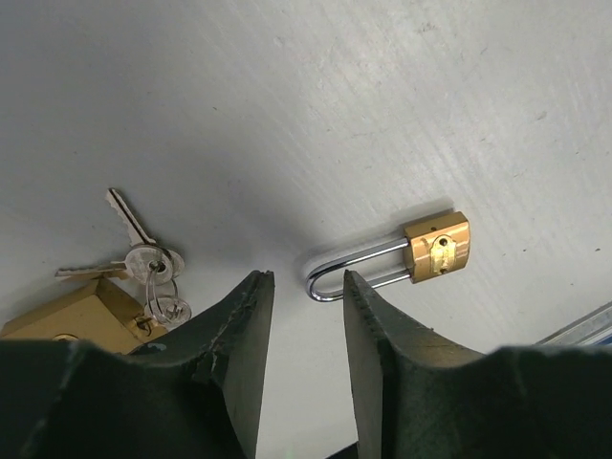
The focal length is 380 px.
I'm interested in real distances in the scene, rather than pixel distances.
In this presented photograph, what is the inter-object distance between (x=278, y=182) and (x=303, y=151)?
1.5 centimetres

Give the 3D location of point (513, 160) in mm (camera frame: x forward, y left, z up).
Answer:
(152, -84, 30)

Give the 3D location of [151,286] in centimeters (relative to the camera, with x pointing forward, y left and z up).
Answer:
(14.9, 6.2, -2.1)

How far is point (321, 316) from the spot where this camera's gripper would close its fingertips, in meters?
0.046

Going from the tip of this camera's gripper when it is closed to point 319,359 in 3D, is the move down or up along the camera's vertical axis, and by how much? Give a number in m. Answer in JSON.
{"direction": "down", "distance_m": 0.053}

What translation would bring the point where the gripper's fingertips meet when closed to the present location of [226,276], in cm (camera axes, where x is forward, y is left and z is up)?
(1.1, 3.4, -0.1)

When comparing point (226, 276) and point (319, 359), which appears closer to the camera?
point (226, 276)

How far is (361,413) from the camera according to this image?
0.099m

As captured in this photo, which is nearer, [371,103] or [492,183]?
[371,103]

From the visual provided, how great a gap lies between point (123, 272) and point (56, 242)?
0.98 inches

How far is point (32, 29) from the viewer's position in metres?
0.095

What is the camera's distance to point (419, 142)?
0.138 m

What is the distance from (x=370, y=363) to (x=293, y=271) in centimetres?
8.6

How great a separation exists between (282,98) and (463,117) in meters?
0.067

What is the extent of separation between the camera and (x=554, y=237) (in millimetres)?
188

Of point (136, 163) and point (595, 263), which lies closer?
point (136, 163)

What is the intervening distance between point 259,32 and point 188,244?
0.080 meters

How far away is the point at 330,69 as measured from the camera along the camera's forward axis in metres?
0.116

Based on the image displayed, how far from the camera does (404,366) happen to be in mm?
56

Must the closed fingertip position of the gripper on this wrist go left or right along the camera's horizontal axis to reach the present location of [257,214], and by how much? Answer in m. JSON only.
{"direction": "left", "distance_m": 0.019}

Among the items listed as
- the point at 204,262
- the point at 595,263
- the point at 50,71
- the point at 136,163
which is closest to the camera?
the point at 50,71

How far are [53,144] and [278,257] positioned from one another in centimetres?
8.9

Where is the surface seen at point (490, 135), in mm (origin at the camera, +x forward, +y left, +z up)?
(142, -70, 37)

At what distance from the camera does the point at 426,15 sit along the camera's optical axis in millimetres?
112

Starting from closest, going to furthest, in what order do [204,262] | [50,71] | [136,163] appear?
[50,71], [136,163], [204,262]

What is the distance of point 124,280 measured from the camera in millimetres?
150

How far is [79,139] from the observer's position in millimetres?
114
